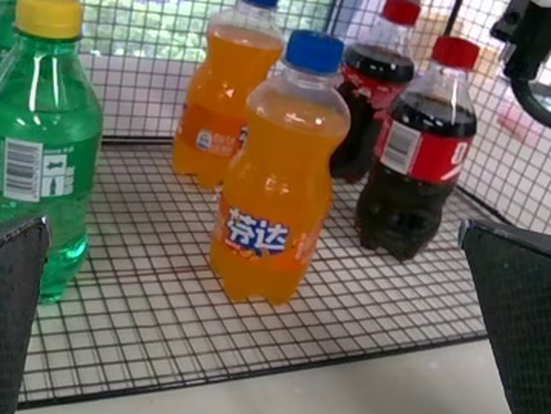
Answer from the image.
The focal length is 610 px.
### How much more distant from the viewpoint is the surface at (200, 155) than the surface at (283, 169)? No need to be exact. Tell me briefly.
The surface at (200, 155) is farther from the camera than the surface at (283, 169) by 114 millimeters.

